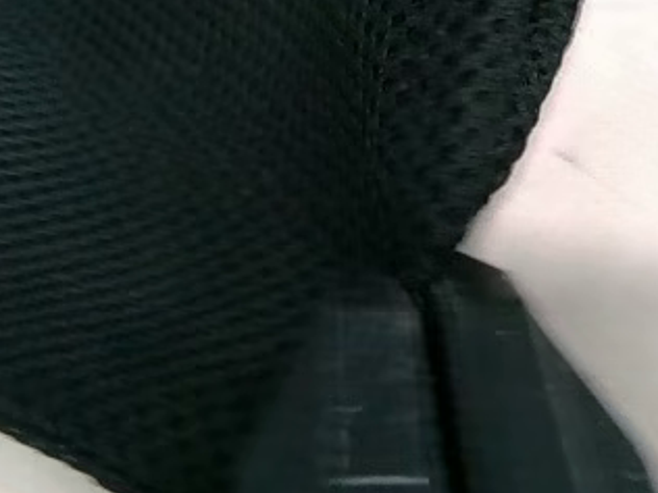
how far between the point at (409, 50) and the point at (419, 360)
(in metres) 0.040 m.
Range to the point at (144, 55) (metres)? 0.134 m.
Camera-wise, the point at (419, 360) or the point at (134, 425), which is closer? The point at (419, 360).
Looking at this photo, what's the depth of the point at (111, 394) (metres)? 0.095 m.
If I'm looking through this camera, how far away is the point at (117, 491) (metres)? 0.090 m.
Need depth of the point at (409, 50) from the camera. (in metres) 0.093 m.
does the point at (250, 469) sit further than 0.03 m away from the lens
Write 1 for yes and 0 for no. 1
